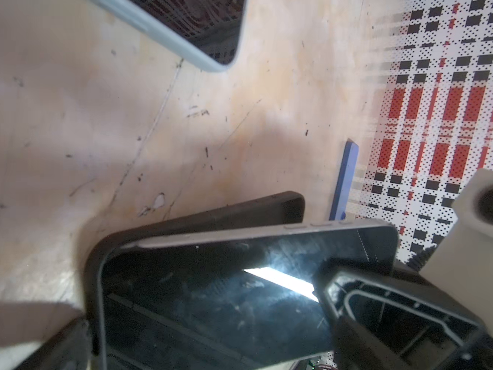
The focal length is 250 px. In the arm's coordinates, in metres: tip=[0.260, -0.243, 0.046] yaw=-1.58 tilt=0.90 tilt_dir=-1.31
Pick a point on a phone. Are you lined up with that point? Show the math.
Phone: at (209, 309)
Where the gripper would land if lowered straight down: (175, 312)
Error right in the picture ≈ 0.013 m
Error up in the picture ≈ -0.003 m
Picture right, in the arm's axes = (cos(yaw), sin(yaw)) = (cos(-1.58), sin(-1.58)) = (-0.009, -1.000)
Picture up, in the arm's axes = (-sin(yaw), cos(yaw)) = (1.000, -0.009)
Move = error right * picture right + error up * picture up = 0.013 * (-0.009, -1.000) + (-0.003) * (1.000, -0.009) = (-0.003, -0.013) m
New position = tip + move = (0.260, -0.243) + (-0.003, -0.013) = (0.257, -0.256) m
Length of the move = sqrt((-0.003)^2 + (-0.013)^2) = 0.013 m
Lined up (within 0.02 m)? 0.013 < 0.02, so yes
